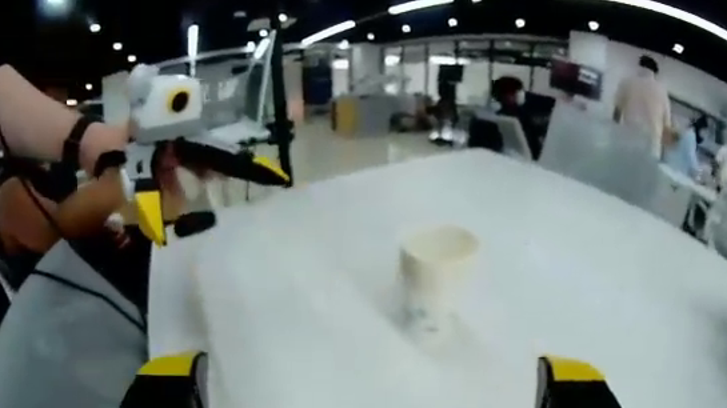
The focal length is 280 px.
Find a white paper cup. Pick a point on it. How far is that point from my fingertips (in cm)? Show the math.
Where the fingertips would meet: at (392, 349), depth ~ 12.8 cm
White paper cup: at (436, 256), depth ~ 24.1 cm
Ahead = object depth - fingertip depth = 24.1 - 12.8 = 11.3 cm
Right of the fingertips ~ 4.8 cm
Down from the fingertips ~ -3.5 cm
Straight-line distance = sqrt(ahead**2 + right**2 + down**2) = sqrt(11.3**2 + 4.8**2 + (-3.5)**2) = 12.8 cm
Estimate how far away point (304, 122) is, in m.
5.50
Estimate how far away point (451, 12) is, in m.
3.96
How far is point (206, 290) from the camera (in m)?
0.35
